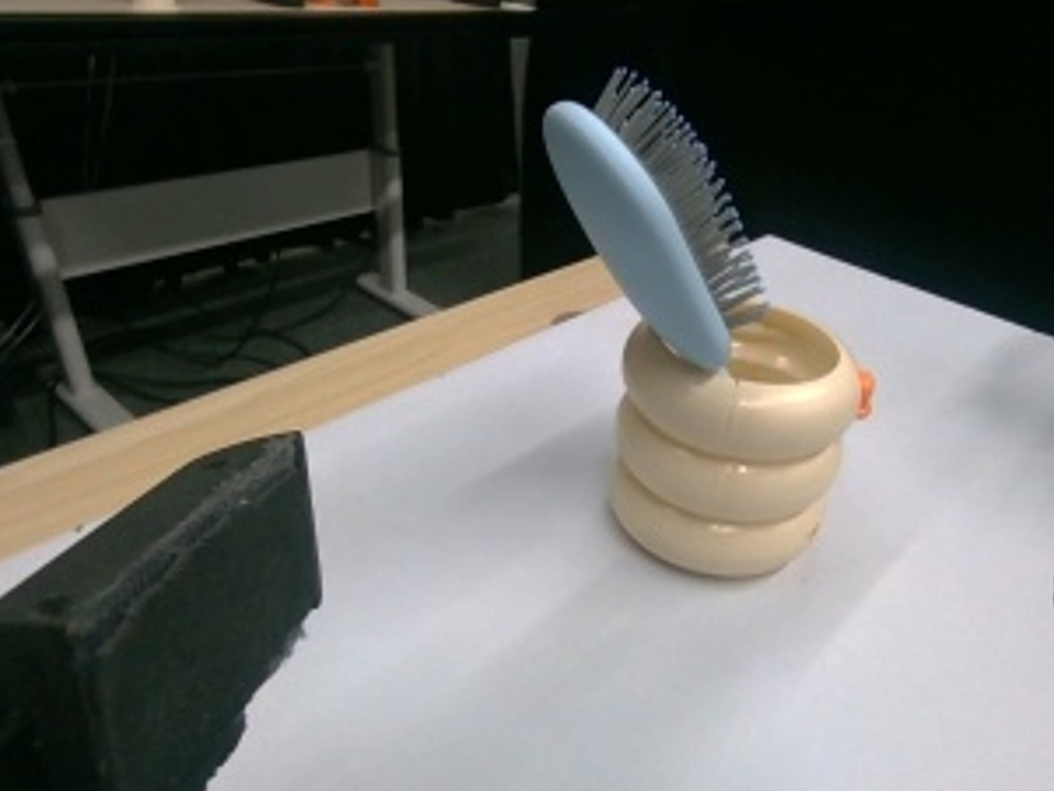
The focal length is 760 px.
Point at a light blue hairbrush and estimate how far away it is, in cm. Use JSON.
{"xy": [632, 166], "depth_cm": 22.9}
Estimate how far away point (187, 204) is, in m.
1.499
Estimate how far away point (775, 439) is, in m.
0.296
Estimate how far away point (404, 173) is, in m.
2.210
